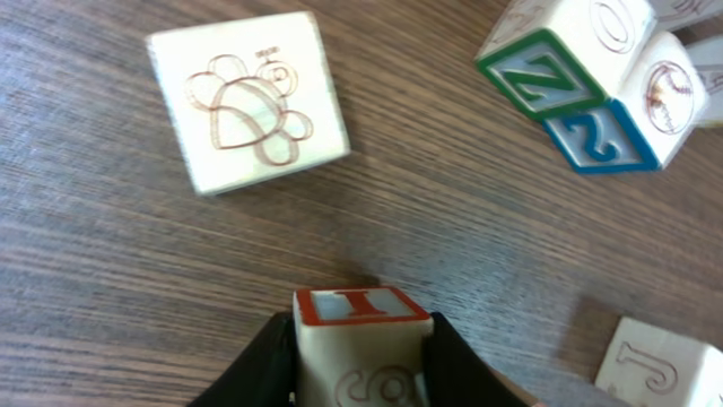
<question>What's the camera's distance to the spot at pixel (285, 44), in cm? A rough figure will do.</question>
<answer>7 centimetres</answer>
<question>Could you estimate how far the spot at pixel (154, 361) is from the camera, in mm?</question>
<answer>93 millimetres</answer>
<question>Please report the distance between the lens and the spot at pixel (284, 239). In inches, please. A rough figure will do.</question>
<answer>4 inches</answer>
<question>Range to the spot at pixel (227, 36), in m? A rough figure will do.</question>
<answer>0.07 metres</answer>
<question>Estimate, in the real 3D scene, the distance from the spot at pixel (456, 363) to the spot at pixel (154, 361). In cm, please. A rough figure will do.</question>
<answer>8 centimetres</answer>
